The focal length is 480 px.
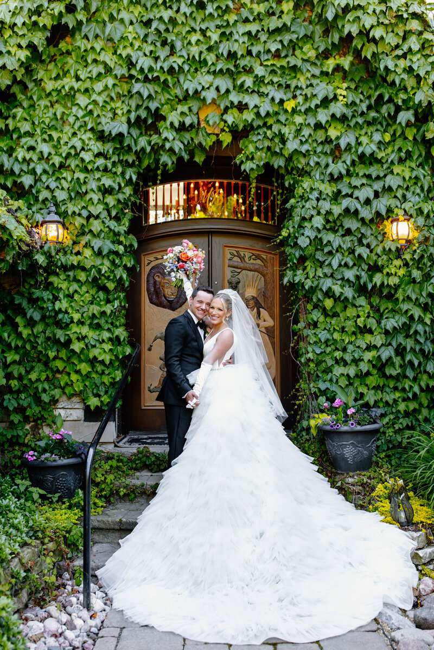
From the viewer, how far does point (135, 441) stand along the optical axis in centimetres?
511

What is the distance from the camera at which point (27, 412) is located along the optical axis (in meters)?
4.70

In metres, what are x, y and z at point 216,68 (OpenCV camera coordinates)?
(-0.01, -2.55, 4.78)

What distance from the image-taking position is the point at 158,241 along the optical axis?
217 inches

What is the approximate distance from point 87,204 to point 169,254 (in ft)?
4.06

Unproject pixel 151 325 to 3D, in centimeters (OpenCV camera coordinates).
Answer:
(-75, 1, 546)

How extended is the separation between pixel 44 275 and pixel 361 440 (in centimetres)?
332

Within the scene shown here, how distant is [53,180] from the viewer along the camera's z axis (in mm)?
4754

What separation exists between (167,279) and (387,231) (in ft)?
7.81

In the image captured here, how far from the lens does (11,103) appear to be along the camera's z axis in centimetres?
483

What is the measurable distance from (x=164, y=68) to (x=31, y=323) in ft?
9.24

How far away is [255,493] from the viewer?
3.11 meters

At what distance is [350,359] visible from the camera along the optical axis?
476cm

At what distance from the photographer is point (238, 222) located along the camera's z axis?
17.9ft

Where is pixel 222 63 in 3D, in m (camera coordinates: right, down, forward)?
(0.06, -2.58, 4.76)

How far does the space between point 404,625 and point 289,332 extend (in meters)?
3.24

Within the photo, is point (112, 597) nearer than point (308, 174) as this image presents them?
Yes

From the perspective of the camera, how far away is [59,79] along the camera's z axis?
4828 mm

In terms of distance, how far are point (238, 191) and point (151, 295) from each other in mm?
1555

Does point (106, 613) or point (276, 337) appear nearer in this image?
point (106, 613)

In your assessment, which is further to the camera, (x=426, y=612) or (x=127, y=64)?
(x=127, y=64)
